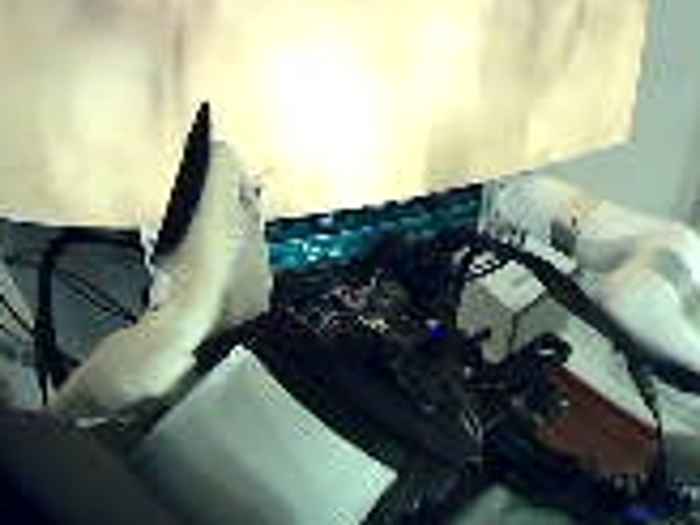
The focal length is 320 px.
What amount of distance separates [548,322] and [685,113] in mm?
987

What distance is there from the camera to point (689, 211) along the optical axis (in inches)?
30.13

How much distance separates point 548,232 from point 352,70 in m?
0.347

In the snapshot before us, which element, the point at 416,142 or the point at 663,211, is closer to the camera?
the point at 416,142

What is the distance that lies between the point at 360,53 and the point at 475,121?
0.176m

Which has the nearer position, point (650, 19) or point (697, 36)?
point (697, 36)

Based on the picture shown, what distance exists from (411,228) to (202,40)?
35.9cm

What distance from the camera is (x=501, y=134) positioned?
1.225 feet

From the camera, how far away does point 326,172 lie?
0.324 metres

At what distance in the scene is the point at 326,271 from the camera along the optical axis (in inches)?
18.85

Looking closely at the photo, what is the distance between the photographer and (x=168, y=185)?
28.5cm

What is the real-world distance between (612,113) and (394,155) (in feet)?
1.618

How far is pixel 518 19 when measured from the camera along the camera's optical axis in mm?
273

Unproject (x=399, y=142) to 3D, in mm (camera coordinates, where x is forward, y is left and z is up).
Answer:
(329, -50, 122)

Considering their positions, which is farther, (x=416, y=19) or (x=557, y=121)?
(x=557, y=121)

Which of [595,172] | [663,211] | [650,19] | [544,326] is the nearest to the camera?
[650,19]

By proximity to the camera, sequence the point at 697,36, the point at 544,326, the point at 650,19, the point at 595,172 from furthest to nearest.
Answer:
the point at 544,326
the point at 595,172
the point at 650,19
the point at 697,36

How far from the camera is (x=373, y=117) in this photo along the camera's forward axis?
11.81 inches

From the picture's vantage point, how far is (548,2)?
267 mm

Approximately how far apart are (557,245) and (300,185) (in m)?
0.344

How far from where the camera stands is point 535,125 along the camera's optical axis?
389 mm

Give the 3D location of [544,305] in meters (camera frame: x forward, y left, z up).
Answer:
(1.189, -0.697, -0.226)

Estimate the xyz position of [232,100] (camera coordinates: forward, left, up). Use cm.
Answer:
(25.1, 10.5, 12.2)
